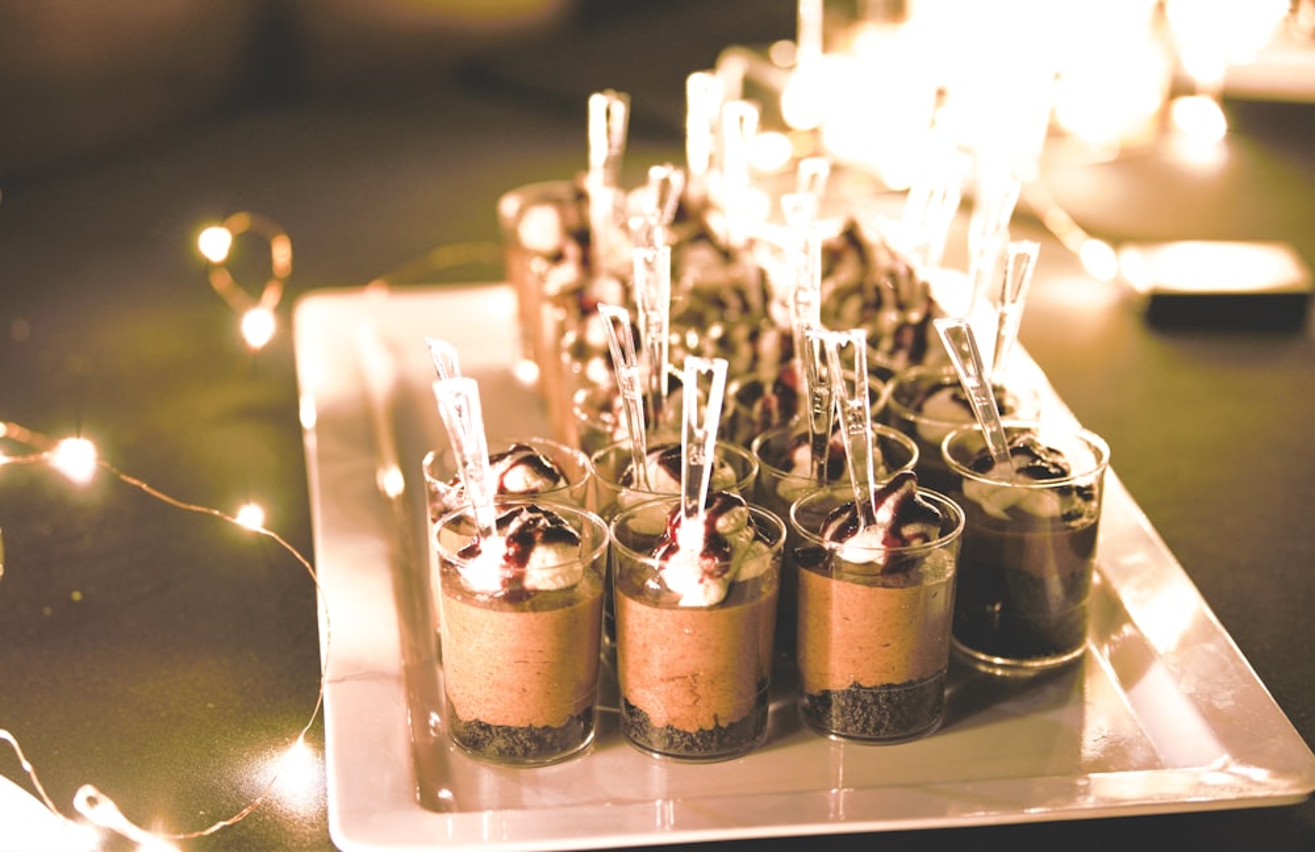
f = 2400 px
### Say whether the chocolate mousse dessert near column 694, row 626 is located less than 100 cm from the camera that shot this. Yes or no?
yes

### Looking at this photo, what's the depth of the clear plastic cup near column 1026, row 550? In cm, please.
The clear plastic cup near column 1026, row 550 sits about 70.3 cm away.

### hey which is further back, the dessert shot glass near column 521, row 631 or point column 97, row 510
Point column 97, row 510 is more distant.

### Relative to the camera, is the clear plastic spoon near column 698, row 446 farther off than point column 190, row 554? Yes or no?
no

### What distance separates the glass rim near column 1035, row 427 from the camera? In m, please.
About 0.730 m from the camera.

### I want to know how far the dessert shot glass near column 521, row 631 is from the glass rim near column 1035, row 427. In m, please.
Estimated: 0.180 m.

